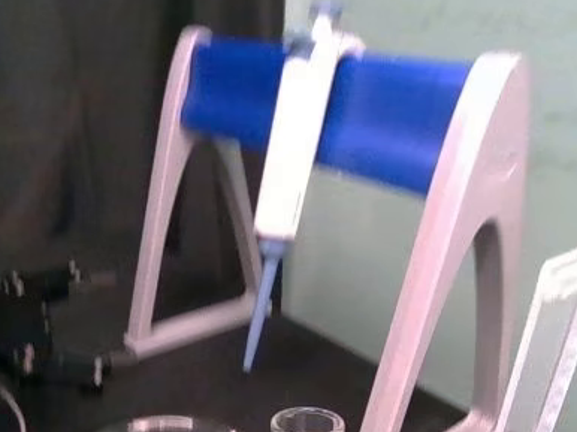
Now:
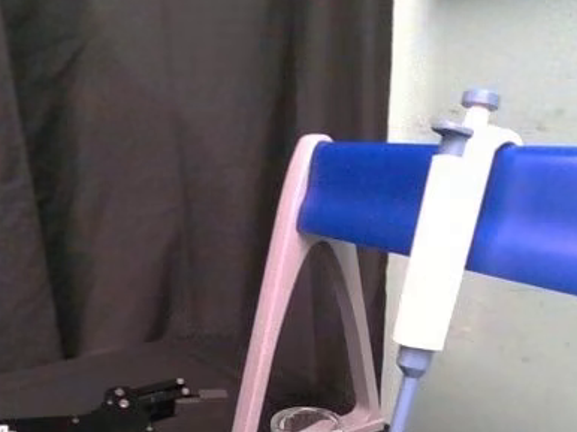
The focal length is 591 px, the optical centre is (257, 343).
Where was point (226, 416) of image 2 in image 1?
[122, 301]
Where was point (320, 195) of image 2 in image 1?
[199, 94]
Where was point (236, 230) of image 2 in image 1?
[136, 125]
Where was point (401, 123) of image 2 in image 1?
[298, 17]
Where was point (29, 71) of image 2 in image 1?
out of view
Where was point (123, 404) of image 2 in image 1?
[17, 285]
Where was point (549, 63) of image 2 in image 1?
out of view
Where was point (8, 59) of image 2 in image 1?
out of view
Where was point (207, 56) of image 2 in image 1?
out of view
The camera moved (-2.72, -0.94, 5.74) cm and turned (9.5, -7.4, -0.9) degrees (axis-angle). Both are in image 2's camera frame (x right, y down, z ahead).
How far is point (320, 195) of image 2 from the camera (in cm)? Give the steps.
In image 1: (199, 94)
Lens distortion: small
Without the rotation = (199, 94) rotated by (-9.5, 7.4, 0.9) degrees = (280, 203)
Disparity in x = 280 - 320 = -40 px
Pixels from centre = 280 - 257 = 23 px
Depth = (focal length · move right - pixels from centre · move ahead) / disparity = (591 · (-2.72) - 23 · 5.74) / (-40) = (-1607.52 - 132.02) / (-40) = -1739.54 / (-40) = 43.5 cm
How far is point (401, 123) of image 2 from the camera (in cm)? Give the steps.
In image 1: (298, 17)
Lens distortion: small
Without the rotation = (298, 17) rotated by (-9.5, 7.4, 0.9) degrees = (374, 132)
Disparity in x = 374 - 401 = -27 px
Pixels from centre = 374 - 257 = 117 px
Depth = (focal length · move right - pixels from centre · move ahead) / disparity = (591 · (-2.72) - 117 · 5.74) / (-27) = (-1607.52 - 671.58) / (-27) = -2279.1 / (-27) = 84.4 cm
